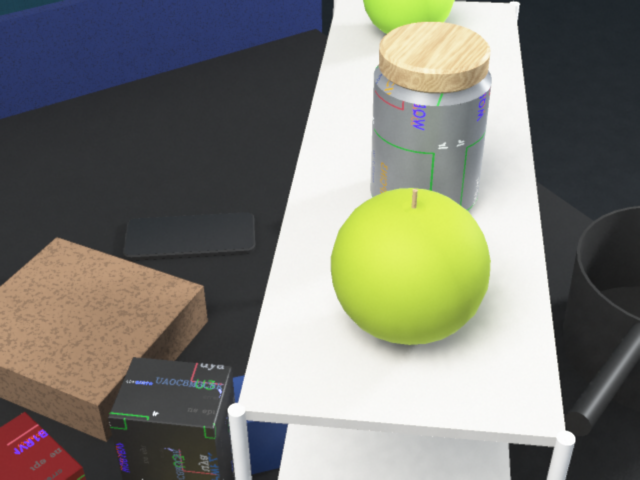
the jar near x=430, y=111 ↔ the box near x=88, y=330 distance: 537 millimetres
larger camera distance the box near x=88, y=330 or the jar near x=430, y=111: the box
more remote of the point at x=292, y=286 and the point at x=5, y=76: the point at x=5, y=76
